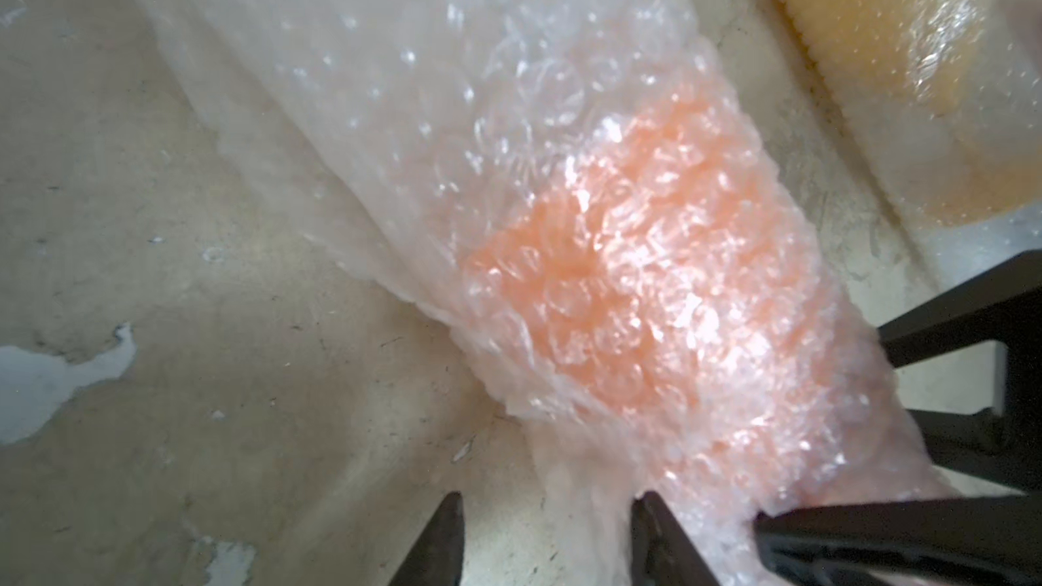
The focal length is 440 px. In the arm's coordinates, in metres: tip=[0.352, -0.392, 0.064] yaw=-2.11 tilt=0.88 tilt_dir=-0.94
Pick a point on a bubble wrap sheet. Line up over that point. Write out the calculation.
Bubble wrap sheet: at (544, 175)
Going straight down, the gripper lands at: (486, 491)
Gap right in the image ≈ -0.013 m (as if seen from straight overhead; perspective puts the point's pixel right of the landing spot)
Gap up in the image ≈ 0.062 m
Image right, in the arm's axes = (cos(yaw), sin(yaw)) = (cos(-2.11), sin(-2.11)) = (-0.513, -0.858)
Image up, in the arm's axes = (-sin(yaw), cos(yaw)) = (0.858, -0.513)
Move = gap right · image right + gap up · image up = -0.013 · (-0.513, -0.858) + 0.062 · (0.858, -0.513) = (0.060, -0.021) m
Target = tip + move = (0.352, -0.392) + (0.060, -0.021) = (0.412, -0.413) m
Distance to move = √(0.060² + (-0.021)²) = 0.064 m
Lined up before the move (within 0.02 m)? 0.064 ≥ 0.02, so no
